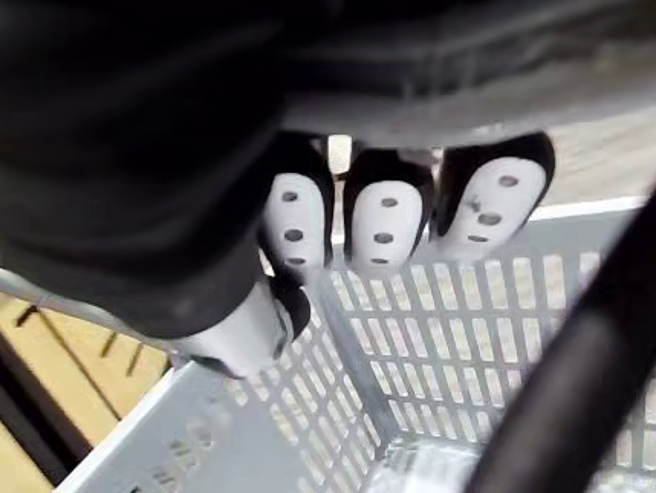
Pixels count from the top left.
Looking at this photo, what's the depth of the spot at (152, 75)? It's roughly 2.1 in from the lens.
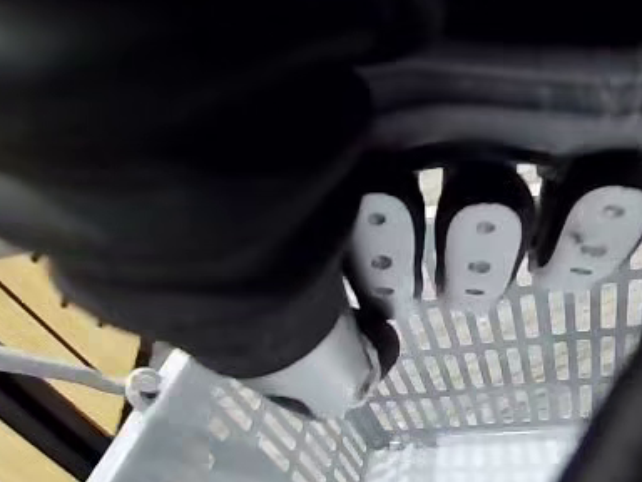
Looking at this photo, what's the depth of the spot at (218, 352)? It's roughly 3.2 in from the lens.
